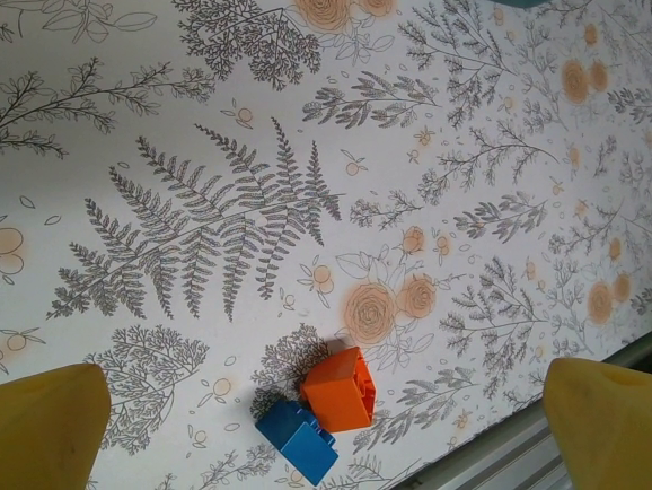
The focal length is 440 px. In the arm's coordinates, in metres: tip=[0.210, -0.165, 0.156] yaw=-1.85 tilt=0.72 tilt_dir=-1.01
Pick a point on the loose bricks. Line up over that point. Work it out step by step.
Loose bricks: pixel (338, 392)
Going straight down, the gripper lands at: (178, 306)
Offset right in the picture ~ 0.079 m
Offset up in the picture ~ -0.049 m
Picture right, in the arm's axes = (cos(yaw), sin(yaw)) = (cos(-1.85), sin(-1.85)) = (-0.276, -0.961)
Picture up, in the arm's axes = (-sin(yaw), cos(yaw)) = (0.961, -0.276)
Move = offset right * picture right + offset up * picture up = 0.079 * (-0.276, -0.961) + (-0.049) * (0.961, -0.276) = (-0.069, -0.062) m
New position = tip + move = (0.210, -0.165) + (-0.069, -0.062) = (0.141, -0.227) m
Length of the move = sqrt((-0.069)**2 + (-0.062)**2) = 0.093 m
Lined up to begin with (within 0.02 m)? 0.093 >= 0.02, so no
